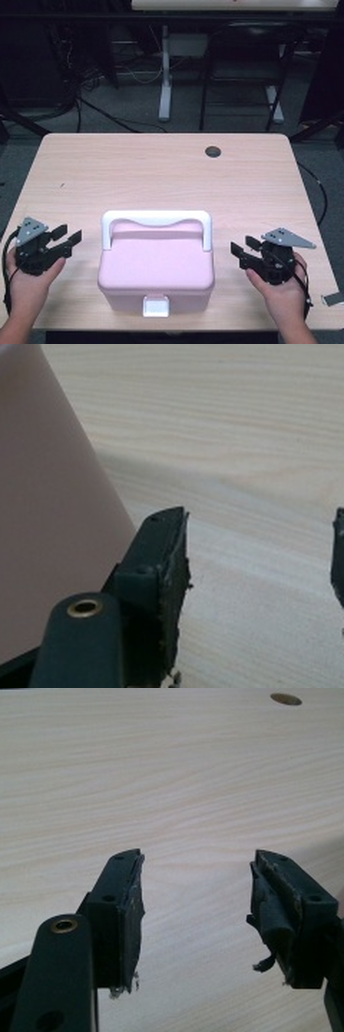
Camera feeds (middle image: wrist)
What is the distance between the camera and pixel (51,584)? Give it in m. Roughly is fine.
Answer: 0.14 m
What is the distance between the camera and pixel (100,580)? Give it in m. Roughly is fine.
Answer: 0.17 m
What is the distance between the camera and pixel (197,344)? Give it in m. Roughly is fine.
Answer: 0.36 m
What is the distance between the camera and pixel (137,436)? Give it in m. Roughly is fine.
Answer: 0.29 m
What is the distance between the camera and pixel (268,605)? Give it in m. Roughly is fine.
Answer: 0.18 m
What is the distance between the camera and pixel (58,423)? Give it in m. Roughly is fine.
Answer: 0.13 m
